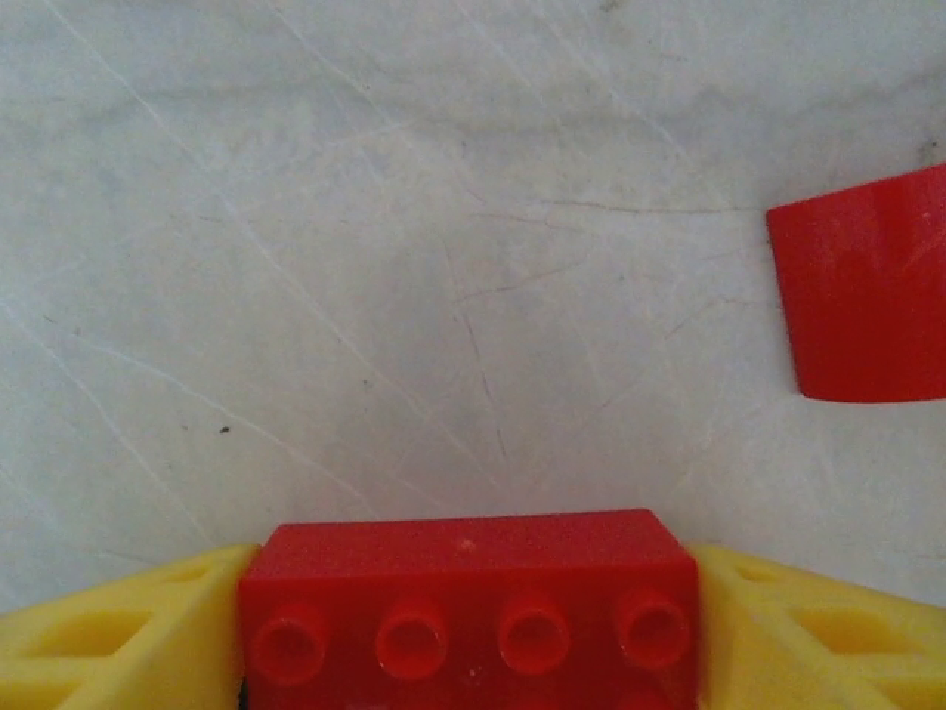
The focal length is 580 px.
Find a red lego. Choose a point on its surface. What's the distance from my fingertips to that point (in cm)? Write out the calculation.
Where the fingertips would meet: at (469, 576), depth ≈ 9.3 cm
Red lego: at (537, 613), depth ≈ 7.5 cm
Ahead = object depth − fingertip depth = 7.5 − 9.3 = -1.8 cm
Right of the fingertips ≈ 0.9 cm
Down from the fingertips ≈ -0.2 cm
Straight-line distance = √(ahead² + right² + down²) = √((-1.8)² + 0.9² + (-0.2)²) = 2.0 cm
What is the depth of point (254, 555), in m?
0.09
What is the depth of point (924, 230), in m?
0.08
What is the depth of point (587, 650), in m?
0.08
